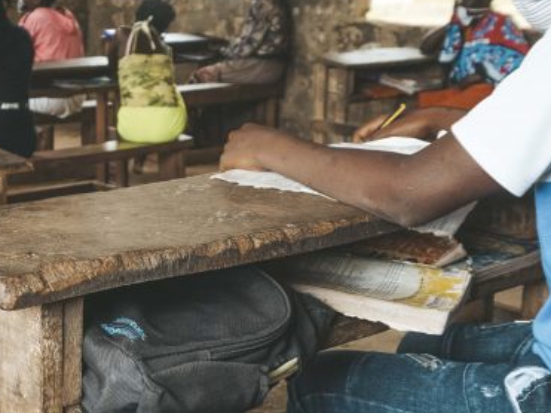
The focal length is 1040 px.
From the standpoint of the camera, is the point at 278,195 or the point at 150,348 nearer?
the point at 150,348

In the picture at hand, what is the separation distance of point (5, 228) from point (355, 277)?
594 mm

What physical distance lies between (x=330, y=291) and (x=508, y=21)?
380 centimetres

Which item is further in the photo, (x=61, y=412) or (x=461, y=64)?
(x=461, y=64)

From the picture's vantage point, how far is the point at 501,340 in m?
1.83

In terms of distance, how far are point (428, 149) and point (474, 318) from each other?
199 cm

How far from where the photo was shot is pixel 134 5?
9.37 meters

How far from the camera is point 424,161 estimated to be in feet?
4.65

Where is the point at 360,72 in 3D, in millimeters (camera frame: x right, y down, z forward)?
(474, -776, 6107)

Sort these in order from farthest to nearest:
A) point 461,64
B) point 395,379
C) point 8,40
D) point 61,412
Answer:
point 461,64 > point 8,40 > point 395,379 > point 61,412

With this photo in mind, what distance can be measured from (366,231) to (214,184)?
274mm

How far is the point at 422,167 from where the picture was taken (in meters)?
1.42

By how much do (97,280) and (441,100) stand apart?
3534mm

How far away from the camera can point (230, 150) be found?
171 centimetres

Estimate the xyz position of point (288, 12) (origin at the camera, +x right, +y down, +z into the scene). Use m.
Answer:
(0.08, -1.33, 7.21)

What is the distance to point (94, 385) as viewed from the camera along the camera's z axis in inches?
52.0

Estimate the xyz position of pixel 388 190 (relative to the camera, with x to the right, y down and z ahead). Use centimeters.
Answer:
(15, -2, 145)

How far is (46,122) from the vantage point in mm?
5894

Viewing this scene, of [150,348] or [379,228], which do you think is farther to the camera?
[379,228]

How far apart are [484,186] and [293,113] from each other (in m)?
7.11

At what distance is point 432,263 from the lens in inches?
67.1

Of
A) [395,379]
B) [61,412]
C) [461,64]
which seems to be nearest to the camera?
[61,412]

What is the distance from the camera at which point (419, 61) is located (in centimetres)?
637
